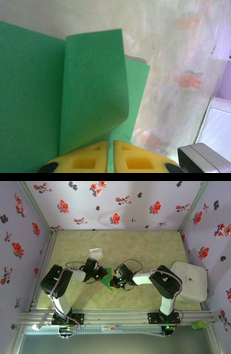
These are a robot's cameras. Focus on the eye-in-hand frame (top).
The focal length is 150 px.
(1) right shift needed to reach the flat green sheet near x=21, y=99? Reply YES or NO.
Solution: NO
